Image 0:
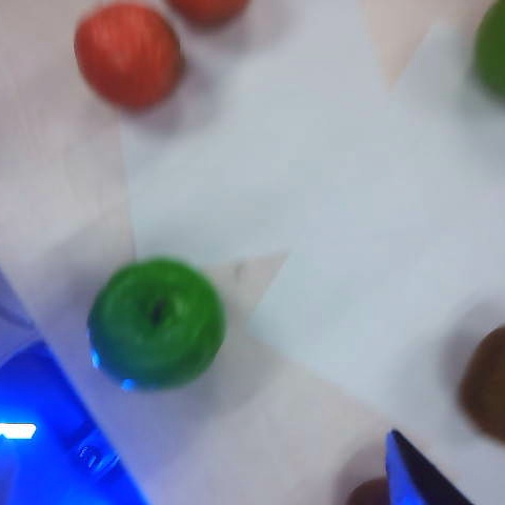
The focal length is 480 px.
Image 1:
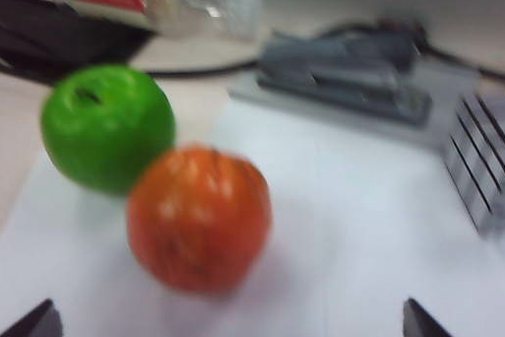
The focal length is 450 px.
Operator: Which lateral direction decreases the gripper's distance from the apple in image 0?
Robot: left
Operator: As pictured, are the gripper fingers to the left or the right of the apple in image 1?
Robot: right
